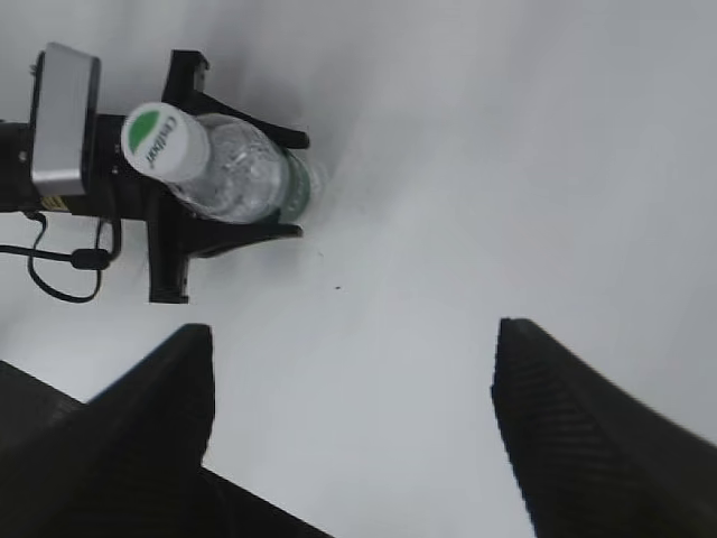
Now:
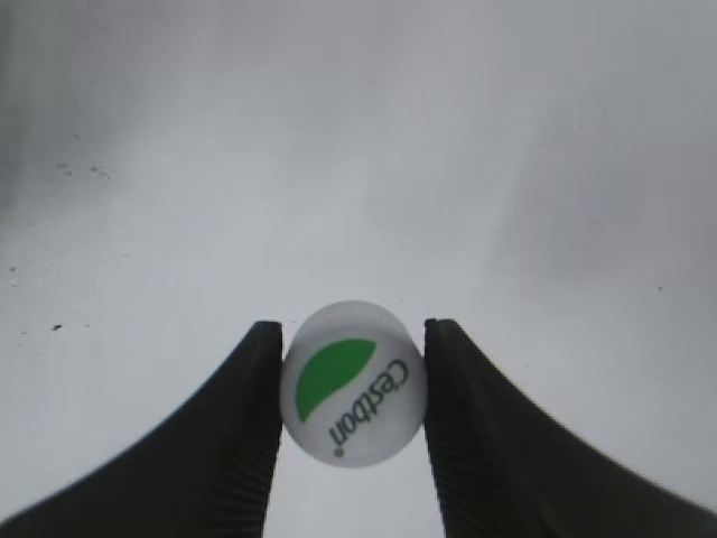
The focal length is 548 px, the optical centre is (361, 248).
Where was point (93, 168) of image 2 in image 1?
[371, 209]
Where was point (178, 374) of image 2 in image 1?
[389, 319]
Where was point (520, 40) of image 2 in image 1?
[591, 191]
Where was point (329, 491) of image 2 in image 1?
[458, 394]
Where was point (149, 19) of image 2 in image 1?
[418, 147]
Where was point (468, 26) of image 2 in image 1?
[569, 180]
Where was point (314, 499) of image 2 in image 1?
[448, 397]
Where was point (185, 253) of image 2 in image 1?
[408, 258]
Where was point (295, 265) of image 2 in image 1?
[464, 272]
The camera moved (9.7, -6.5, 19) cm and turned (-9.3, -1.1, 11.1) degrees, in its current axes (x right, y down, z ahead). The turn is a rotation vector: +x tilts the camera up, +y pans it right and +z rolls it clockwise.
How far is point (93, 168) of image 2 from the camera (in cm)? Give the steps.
Same point in image 1: (371, 209)
Lens distortion: small
With the camera's turn undone = (371, 209) rotated by (9.3, 1.1, -11.1) degrees = (365, 116)
Disparity in x = 365 − 93 = 272 px
Pixels from centre = 365 − 361 = 4 px
Depth = (focal length × move right − pixels from centre × move ahead) / disparity = (548 × 9.7 − 4 × 19) / 272 = (5315.6 − 76) / 272 = 5239.6 / 272 = 19.3 cm
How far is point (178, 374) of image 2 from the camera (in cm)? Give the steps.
Same point in image 1: (389, 319)
Lens distortion: small
With the camera's turn undone = (389, 319) rotated by (9.3, 1.1, -11.1) degrees = (404, 223)
Disparity in x = 404 − 178 = 226 px
Pixels from centre = 404 − 361 = 43 px
Depth = (focal length × move right − pixels from centre × move ahead) / disparity = (548 × 9.7 − 43 × 19) / 226 = (5315.6 − 817) / 226 = 4498.6 / 226 = 19.9 cm
